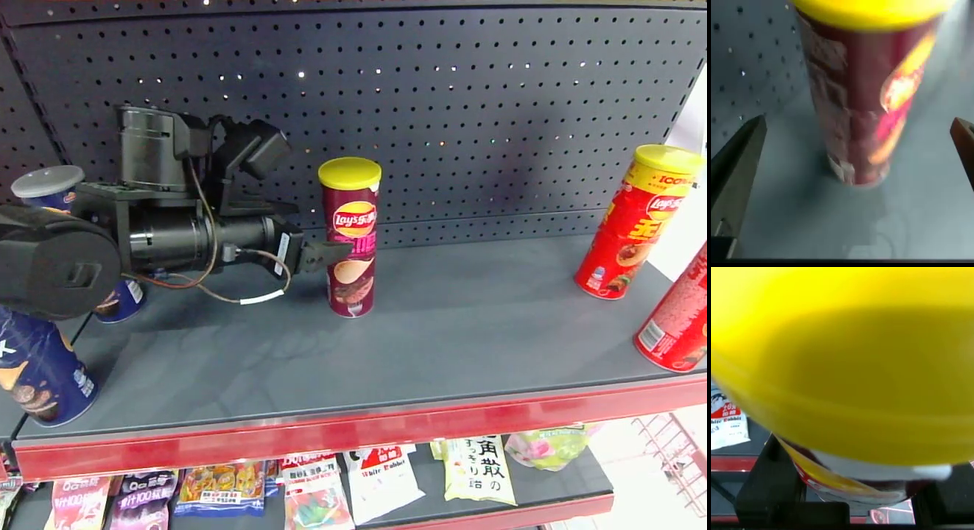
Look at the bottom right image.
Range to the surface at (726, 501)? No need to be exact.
89 centimeters
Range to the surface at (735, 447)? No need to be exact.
60 centimeters
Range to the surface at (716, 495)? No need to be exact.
90 centimeters
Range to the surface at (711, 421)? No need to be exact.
61 centimeters
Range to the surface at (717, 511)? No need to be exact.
87 centimeters
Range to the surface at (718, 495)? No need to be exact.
90 centimeters
